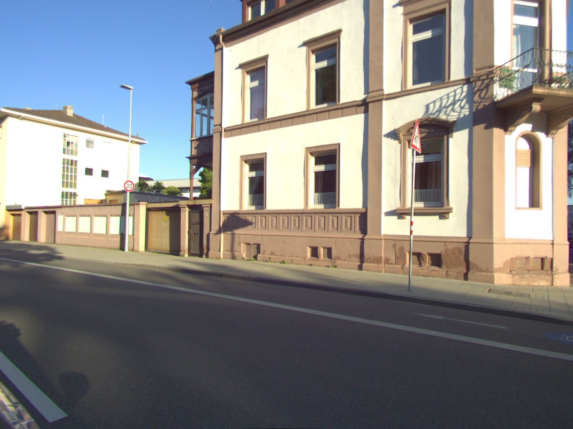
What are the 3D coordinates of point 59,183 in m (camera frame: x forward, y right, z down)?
(32.97, -21.18, -2.85)

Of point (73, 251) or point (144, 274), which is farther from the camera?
point (73, 251)

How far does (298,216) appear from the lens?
1300 centimetres

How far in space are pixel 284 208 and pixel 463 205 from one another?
601cm

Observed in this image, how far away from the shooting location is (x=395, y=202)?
10943mm

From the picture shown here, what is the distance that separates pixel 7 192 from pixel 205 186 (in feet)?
131

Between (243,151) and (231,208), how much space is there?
7.70 feet

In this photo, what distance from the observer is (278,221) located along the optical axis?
13.5 m

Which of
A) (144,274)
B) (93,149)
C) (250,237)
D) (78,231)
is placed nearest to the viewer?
(144,274)

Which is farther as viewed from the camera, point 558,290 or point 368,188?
point 368,188

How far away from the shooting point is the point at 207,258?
15.4 meters

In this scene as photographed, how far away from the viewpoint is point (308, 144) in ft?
42.0

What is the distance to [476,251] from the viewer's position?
958cm

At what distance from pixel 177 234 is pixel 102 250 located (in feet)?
20.6

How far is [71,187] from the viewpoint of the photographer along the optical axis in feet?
115

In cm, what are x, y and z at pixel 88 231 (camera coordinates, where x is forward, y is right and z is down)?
(2177, -1219, 104)

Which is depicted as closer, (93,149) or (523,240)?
(523,240)

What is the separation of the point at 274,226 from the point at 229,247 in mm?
2424

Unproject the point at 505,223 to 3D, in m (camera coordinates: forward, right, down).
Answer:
(9.45, 5.73, 0.24)

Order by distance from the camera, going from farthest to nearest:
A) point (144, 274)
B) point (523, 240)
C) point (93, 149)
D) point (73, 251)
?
point (93, 149) > point (73, 251) > point (144, 274) > point (523, 240)

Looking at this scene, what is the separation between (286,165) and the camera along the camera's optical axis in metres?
13.3

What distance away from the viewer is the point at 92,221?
21.4m

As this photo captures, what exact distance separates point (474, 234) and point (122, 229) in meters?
17.3
